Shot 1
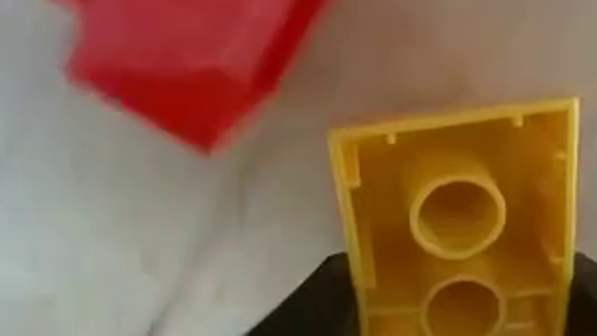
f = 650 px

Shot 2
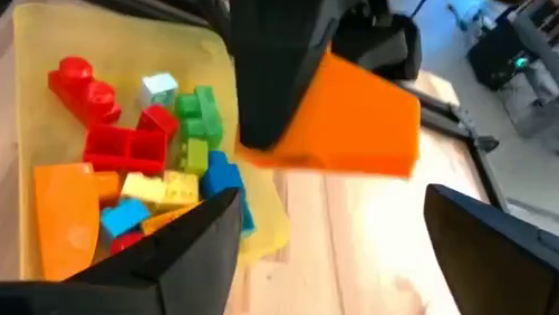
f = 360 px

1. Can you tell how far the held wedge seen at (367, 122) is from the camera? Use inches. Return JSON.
{"result_in": 4.4}
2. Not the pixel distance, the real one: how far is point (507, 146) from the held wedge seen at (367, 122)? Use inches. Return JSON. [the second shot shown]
{"result_in": 134.7}
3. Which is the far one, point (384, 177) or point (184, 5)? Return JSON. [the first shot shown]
{"result": "point (384, 177)"}
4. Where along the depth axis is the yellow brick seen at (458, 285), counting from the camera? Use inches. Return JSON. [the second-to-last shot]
{"result_in": 3.8}
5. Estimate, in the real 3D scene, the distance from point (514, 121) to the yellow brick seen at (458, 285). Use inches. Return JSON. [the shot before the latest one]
{"result_in": 1.1}
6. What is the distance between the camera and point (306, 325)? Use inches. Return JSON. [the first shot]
{"result_in": 3.2}
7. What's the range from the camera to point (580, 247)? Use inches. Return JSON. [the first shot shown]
{"result_in": 4.4}
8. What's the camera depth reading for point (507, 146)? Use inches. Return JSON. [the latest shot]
{"result_in": 116.1}
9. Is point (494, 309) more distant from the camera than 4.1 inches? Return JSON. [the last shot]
{"result": false}
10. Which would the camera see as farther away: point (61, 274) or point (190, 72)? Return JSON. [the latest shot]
{"result": "point (190, 72)"}
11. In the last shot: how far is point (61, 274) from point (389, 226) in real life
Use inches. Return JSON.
{"result_in": 14.2}
